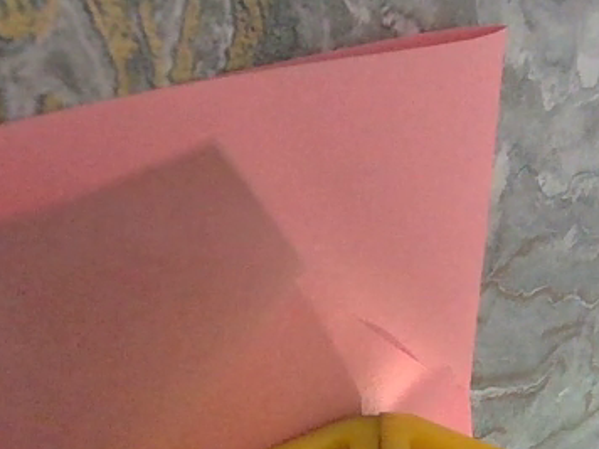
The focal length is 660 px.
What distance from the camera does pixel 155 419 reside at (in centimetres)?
6.6

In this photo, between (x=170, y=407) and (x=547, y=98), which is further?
(x=547, y=98)

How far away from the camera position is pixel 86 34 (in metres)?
0.051

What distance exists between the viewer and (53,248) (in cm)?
5.4

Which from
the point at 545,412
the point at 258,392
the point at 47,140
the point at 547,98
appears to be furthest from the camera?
the point at 545,412

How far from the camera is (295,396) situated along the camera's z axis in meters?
0.079

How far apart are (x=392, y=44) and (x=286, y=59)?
15 millimetres

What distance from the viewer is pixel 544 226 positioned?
0.382 ft

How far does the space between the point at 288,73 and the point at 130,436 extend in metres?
0.038

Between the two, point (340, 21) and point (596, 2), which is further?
point (596, 2)

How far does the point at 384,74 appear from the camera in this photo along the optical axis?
73 millimetres

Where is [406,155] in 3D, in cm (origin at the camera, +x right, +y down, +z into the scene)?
(1.3, -0.8, 8.0)

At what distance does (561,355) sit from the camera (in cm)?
14.2

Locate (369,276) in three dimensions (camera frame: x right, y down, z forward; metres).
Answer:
(0.009, 0.006, 0.082)

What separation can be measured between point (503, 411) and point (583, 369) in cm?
3.9

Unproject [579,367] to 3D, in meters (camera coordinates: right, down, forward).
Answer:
(0.068, 0.035, 0.154)

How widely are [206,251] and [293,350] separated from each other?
1.9cm

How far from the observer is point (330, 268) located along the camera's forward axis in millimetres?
77

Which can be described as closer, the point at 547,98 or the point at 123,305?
the point at 123,305

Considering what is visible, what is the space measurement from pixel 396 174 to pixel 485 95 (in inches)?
0.78

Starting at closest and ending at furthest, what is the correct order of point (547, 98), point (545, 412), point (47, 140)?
point (47, 140), point (547, 98), point (545, 412)

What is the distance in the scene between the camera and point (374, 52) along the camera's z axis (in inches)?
2.79
